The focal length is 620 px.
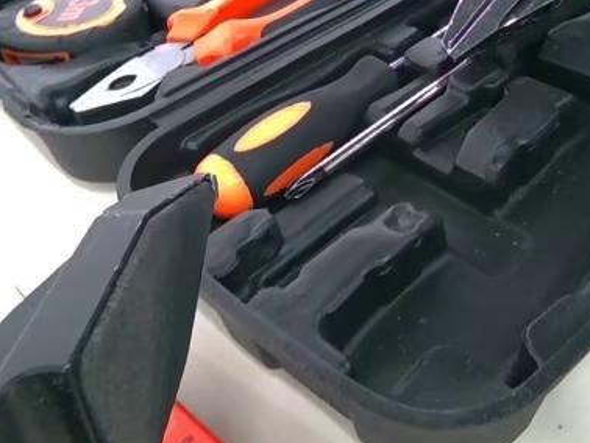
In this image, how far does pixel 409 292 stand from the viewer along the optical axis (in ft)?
0.565

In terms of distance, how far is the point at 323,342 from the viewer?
0.146 metres

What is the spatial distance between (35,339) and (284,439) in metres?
0.099

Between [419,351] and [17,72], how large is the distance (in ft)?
0.611

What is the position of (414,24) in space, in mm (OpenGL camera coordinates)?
(49, 82, -248)

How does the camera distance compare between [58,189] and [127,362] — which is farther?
[58,189]

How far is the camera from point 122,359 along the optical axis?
0.234ft

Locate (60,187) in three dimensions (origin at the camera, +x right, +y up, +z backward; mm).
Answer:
(-82, 12, -229)

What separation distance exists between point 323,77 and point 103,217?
0.156 meters

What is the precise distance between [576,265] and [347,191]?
7.1 cm

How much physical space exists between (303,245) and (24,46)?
15.3cm

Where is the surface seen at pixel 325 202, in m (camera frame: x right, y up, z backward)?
(0.009, 0.006, -0.190)

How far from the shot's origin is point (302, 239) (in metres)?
0.181

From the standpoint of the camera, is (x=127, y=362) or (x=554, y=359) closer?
(x=127, y=362)

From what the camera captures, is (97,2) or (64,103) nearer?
(64,103)

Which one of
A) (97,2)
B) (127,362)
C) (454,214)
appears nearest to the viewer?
(127,362)

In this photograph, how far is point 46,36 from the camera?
0.255 m

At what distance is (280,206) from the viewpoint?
0.194m

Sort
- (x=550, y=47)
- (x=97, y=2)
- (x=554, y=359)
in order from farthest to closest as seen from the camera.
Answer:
1. (x=97, y=2)
2. (x=550, y=47)
3. (x=554, y=359)

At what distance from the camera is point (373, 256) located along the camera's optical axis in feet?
0.529

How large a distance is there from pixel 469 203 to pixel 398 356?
6.0 cm

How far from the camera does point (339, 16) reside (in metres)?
0.243

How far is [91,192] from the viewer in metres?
0.226
